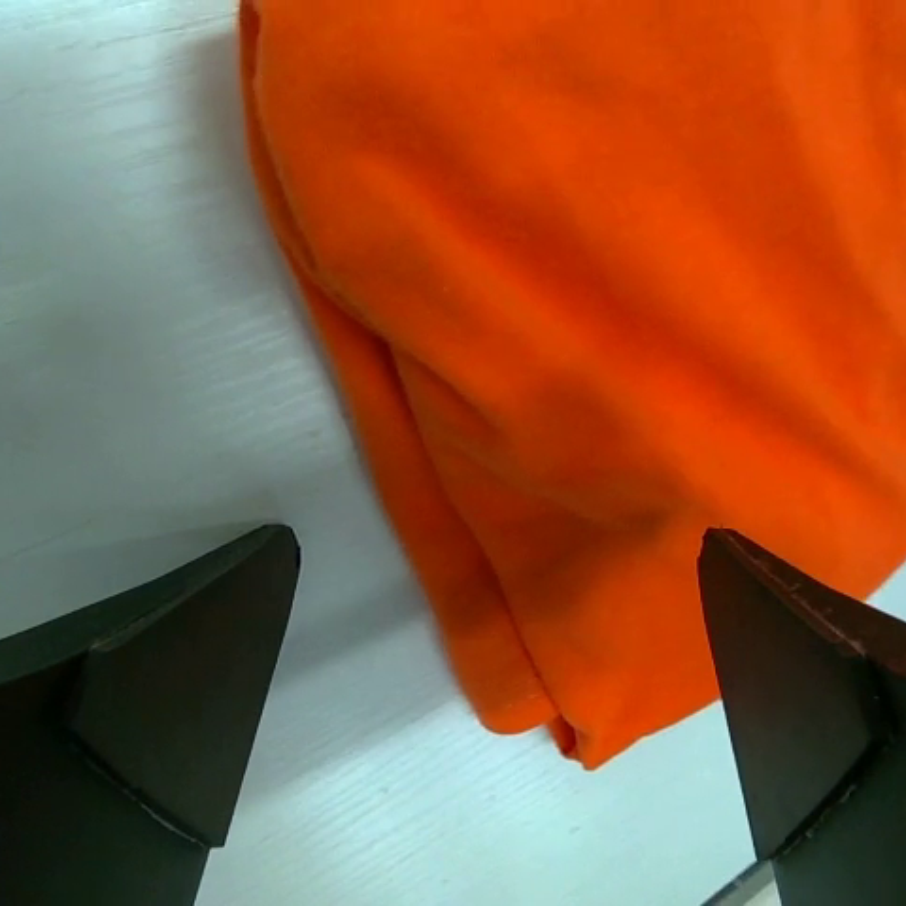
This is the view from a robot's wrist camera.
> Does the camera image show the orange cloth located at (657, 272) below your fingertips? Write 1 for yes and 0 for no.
0
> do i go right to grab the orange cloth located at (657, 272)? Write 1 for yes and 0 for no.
1
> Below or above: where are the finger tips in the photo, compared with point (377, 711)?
above
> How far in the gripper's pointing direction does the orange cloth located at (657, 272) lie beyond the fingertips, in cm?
3.2 centimeters
